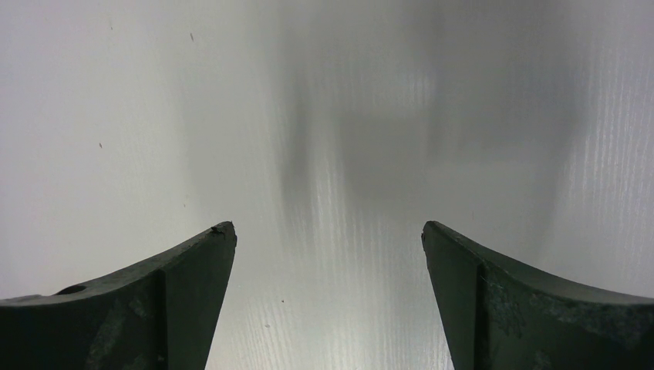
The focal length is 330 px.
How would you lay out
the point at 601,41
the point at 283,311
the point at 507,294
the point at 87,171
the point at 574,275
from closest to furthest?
the point at 507,294 < the point at 601,41 < the point at 574,275 < the point at 283,311 < the point at 87,171

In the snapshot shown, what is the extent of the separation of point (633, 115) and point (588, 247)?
62mm

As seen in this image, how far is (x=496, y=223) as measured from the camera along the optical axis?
0.167 metres

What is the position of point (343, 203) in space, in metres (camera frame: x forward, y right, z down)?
(0.193, 0.008, 0.009)

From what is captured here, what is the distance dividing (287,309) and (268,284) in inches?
0.87

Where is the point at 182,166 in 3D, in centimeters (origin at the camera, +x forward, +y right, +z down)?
(22.6, -10.1, -1.6)

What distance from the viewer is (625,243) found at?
150mm

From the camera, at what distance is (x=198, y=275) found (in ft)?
0.356

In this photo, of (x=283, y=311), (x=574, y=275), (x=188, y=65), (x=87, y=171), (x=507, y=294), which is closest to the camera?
(x=507, y=294)

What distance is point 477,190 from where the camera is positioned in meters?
0.166

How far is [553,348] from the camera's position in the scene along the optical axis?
6.3cm

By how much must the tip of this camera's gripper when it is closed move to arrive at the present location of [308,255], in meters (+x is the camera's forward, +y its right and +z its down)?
(0.062, -0.013, 0.024)

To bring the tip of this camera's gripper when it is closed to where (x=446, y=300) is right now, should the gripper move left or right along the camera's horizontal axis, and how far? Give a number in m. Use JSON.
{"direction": "right", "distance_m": 0.043}

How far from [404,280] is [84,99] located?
25.6 cm

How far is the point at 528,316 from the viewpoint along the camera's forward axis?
2.76 inches

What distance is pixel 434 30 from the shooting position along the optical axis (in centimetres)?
15.2

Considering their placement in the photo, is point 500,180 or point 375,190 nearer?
point 500,180

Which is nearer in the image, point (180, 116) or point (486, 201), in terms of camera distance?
point (486, 201)

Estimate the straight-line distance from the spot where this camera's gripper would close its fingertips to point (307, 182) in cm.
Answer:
5.4

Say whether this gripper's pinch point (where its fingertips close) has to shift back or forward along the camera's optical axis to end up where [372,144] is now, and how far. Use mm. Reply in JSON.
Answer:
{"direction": "forward", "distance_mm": 28}

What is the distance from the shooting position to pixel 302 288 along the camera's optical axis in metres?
0.221

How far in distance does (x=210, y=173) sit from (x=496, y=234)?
17.4 cm

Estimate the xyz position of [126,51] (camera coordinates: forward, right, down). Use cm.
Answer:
(21.5, -13.2, -9.0)

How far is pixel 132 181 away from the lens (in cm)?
24.7

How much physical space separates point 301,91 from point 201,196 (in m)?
0.104

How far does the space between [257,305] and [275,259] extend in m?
0.044

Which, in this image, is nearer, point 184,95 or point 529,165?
point 529,165
